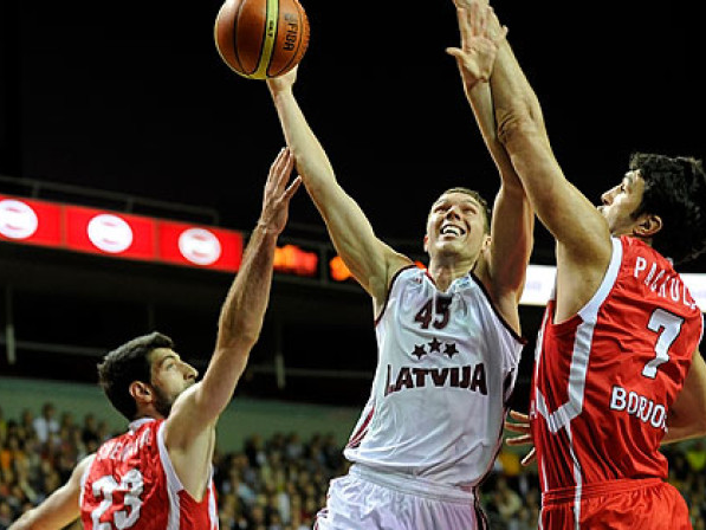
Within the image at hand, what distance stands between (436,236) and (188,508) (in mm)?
1433

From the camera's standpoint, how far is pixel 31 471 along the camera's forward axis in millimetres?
14673

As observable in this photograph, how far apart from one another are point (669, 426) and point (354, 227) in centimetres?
146

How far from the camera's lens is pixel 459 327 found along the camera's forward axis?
15.1 feet

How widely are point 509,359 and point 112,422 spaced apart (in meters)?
15.2

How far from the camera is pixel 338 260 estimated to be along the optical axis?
21.5 metres

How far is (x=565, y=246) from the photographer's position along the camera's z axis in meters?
3.87

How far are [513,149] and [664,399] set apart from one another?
981 mm

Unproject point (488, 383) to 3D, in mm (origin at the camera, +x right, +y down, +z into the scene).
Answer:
(509, 445, 4528)

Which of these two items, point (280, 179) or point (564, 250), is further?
point (280, 179)

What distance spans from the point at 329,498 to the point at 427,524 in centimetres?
41

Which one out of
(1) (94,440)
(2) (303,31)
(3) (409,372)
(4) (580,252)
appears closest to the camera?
(4) (580,252)

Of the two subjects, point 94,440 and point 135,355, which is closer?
point 135,355

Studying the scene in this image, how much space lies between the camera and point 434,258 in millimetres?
4826

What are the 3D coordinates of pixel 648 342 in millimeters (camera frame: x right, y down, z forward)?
(984, 258, 4025)

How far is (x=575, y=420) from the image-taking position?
3937mm

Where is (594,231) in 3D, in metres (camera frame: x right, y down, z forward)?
(0.77, -0.11, 3.85)

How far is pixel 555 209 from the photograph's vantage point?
3807 mm

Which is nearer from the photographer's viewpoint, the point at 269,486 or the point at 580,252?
the point at 580,252

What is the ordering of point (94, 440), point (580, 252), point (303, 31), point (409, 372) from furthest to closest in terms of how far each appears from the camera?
point (94, 440)
point (303, 31)
point (409, 372)
point (580, 252)

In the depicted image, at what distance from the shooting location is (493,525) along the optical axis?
1744cm

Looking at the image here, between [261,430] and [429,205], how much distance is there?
21.3 feet

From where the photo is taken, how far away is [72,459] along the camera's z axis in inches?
613
